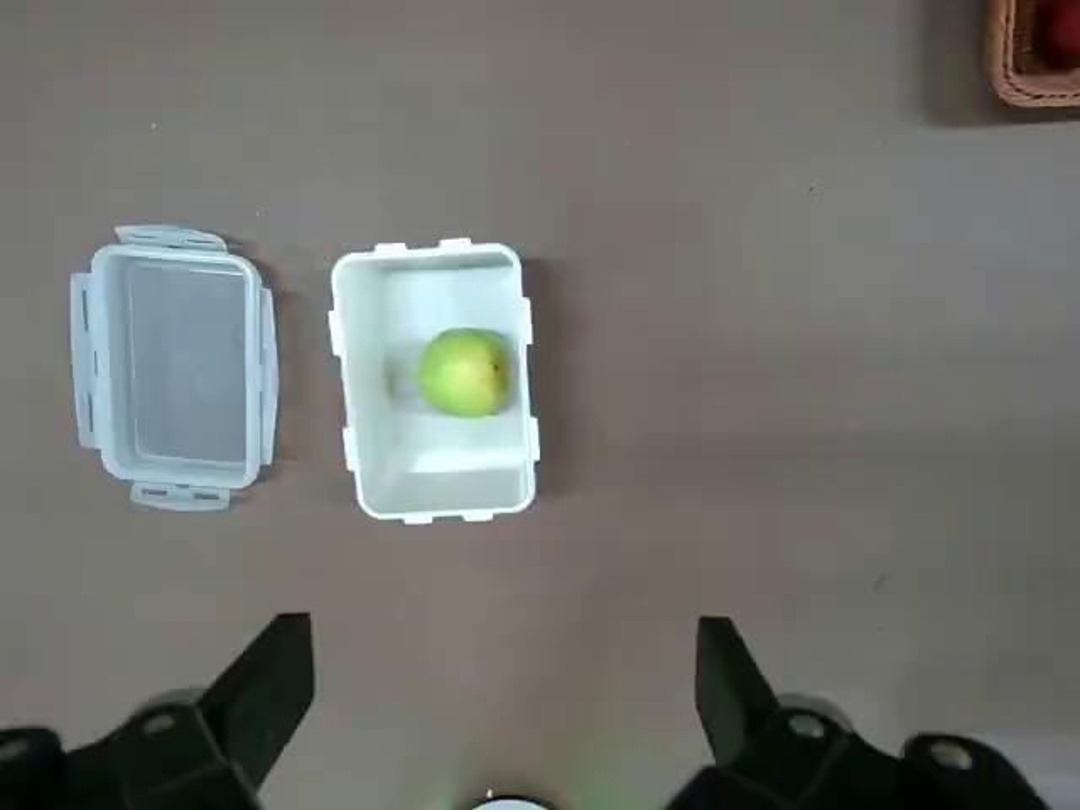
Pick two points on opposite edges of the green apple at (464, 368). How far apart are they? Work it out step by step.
Real size ≈ 7.9 cm
Endpoints: (464, 328), (464, 417)
Size in pixels = 417 - 328 = 89 px
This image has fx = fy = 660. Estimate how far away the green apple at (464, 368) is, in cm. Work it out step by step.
Depth = focal length · real size / size in pixels = 660 · 7.9 / 89 = 58.6 cm
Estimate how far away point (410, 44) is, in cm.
57.8
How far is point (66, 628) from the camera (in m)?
0.69
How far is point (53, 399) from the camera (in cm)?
64.4
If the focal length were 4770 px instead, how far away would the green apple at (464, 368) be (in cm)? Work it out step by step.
Depth = focal length · real size / size in pixels = 4770 · 7.9 / 89 = 423.4 cm
